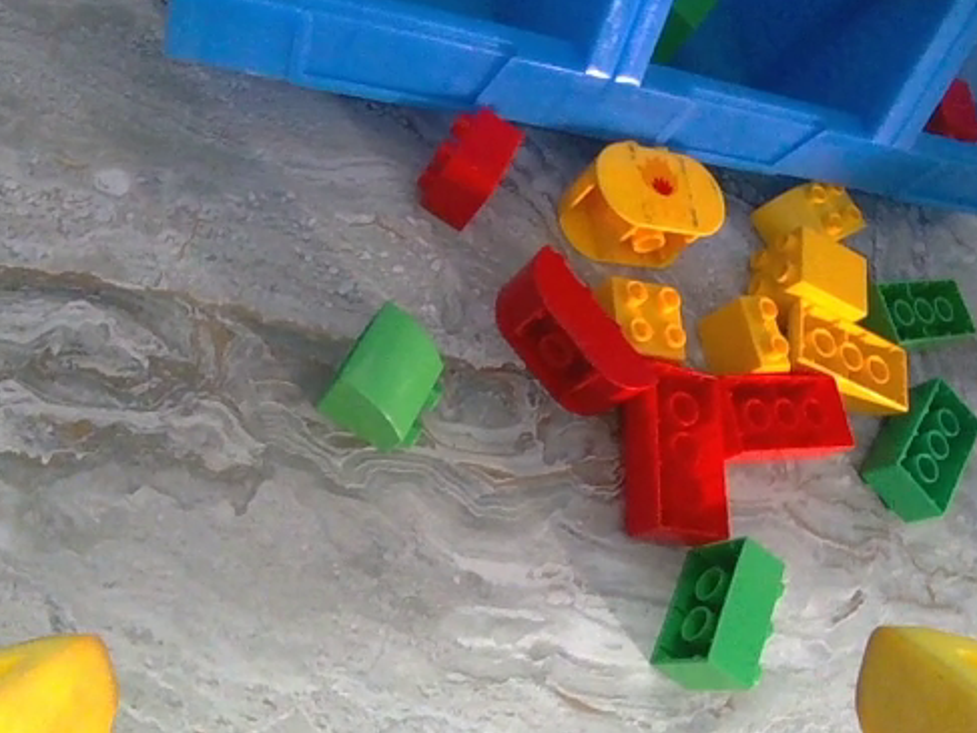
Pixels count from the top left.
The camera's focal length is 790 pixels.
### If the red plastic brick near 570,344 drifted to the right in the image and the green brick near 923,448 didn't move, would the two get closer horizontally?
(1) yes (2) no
(1) yes

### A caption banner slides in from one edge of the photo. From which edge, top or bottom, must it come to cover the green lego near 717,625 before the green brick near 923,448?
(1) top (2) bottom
(2) bottom

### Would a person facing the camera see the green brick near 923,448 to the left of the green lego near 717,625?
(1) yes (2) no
(1) yes

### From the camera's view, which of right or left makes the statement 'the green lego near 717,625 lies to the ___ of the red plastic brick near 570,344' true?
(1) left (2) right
(2) right

